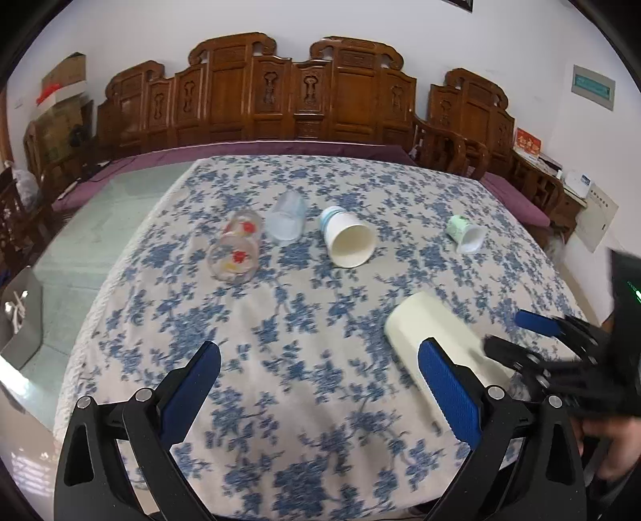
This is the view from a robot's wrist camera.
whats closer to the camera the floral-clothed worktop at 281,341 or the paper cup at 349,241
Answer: the floral-clothed worktop
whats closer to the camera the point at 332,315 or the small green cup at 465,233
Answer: the point at 332,315
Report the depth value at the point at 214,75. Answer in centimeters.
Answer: about 96.4 cm
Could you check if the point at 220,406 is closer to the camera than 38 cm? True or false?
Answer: true
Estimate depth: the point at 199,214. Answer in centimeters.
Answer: about 43.8 cm
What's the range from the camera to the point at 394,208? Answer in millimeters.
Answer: about 506 mm
